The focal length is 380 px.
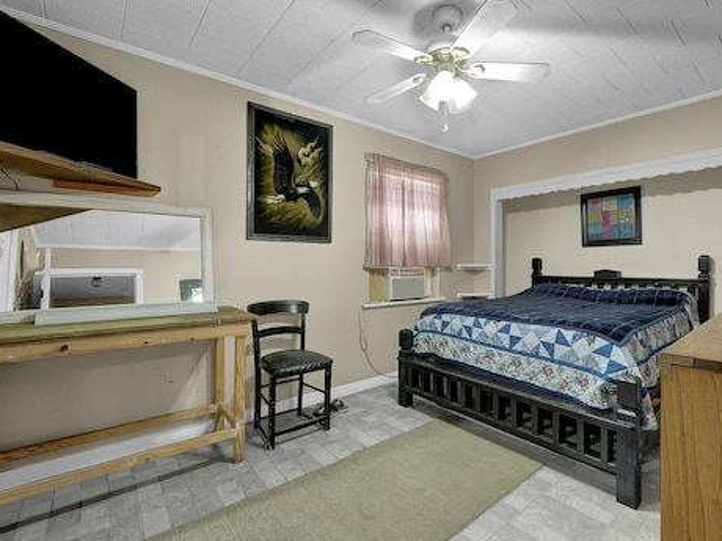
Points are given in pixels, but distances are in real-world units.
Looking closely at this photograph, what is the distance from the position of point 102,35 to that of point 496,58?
2471mm

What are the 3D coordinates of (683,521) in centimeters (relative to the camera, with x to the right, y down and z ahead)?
(71, 55, 76)

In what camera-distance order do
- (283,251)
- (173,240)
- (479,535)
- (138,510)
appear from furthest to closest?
1. (283,251)
2. (173,240)
3. (138,510)
4. (479,535)

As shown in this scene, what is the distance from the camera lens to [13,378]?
2407mm

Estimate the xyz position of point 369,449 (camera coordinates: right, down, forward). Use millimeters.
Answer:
(75, 1186, 2565)

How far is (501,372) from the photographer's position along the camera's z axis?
2.50 m

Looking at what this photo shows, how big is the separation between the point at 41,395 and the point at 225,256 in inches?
50.9

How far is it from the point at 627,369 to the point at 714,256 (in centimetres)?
226

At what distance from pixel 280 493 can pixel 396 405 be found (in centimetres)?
137

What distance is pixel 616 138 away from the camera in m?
3.39

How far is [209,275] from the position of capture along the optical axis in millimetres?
2859

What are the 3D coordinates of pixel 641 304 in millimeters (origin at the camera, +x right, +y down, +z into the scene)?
(2421, 299, 3007)

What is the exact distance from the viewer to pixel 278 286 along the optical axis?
10.8 ft

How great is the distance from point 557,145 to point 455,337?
101 inches

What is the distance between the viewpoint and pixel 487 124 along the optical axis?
3.67 m

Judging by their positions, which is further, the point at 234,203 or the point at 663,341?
the point at 234,203

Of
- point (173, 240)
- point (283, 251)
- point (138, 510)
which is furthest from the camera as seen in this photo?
point (283, 251)

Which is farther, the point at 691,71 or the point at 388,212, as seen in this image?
the point at 388,212

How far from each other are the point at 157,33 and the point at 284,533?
9.41ft

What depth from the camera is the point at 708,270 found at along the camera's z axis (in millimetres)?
3010

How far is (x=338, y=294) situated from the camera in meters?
3.64

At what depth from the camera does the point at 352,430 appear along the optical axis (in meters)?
2.87

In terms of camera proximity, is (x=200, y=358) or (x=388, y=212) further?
(x=388, y=212)
